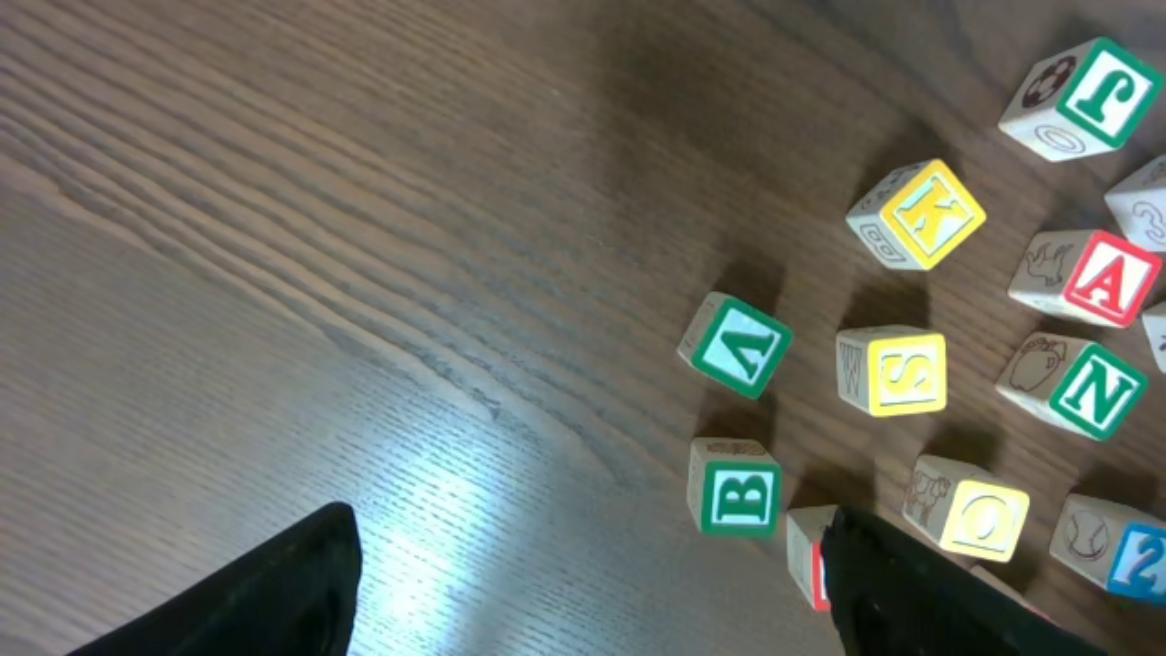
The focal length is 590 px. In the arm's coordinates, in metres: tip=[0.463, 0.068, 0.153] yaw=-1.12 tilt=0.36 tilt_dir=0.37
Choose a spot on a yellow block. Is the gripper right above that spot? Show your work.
Yellow block: pixel (933, 212)
Where the gripper would land: (574, 372)
Gap right in the picture ≈ 0.132 m
Gap up in the picture ≈ 0.066 m
Picture right, in the arm's axes = (cos(yaw), sin(yaw)) = (cos(-1.12), sin(-1.12)) = (0.436, -0.900)
Picture up, in the arm's axes = (-sin(yaw), cos(yaw)) = (0.900, 0.436)
Move = gap right × picture right + gap up × picture up = 0.132 × (0.436, -0.900) + 0.066 × (0.900, 0.436) = (0.117, -0.090) m
Goal = tip + move = (0.463, 0.068) + (0.117, -0.090) = (0.580, -0.022) m
Length of the move = √(0.117² + (-0.090)²) = 0.148 m
Lined up (within 0.02 m)? 0.148 ≥ 0.02, so no
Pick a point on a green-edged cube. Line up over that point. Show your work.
Green-edged cube: pixel (735, 345)
Where the gripper would land: (574, 372)
Gap right in the picture ≈ 0.060 m
Gap up in the picture ≈ 0.016 m
Picture right, in the arm's axes = (cos(yaw), sin(yaw)) = (cos(-1.12), sin(-1.12)) = (0.436, -0.900)
Picture up, in the arm's axes = (-sin(yaw), cos(yaw)) = (0.900, 0.436)
Move = gap right × picture right + gap up × picture up = 0.060 × (0.436, -0.900) + 0.016 × (0.900, 0.436) = (0.041, -0.047) m
Goal = tip + move = (0.463, 0.068) + (0.041, -0.047) = (0.504, 0.021) m
Length of the move = √(0.041² + (-0.047)²) = 0.062 m
Already lined up (within 0.02 m)? 0.062 ≥ 0.02, so no
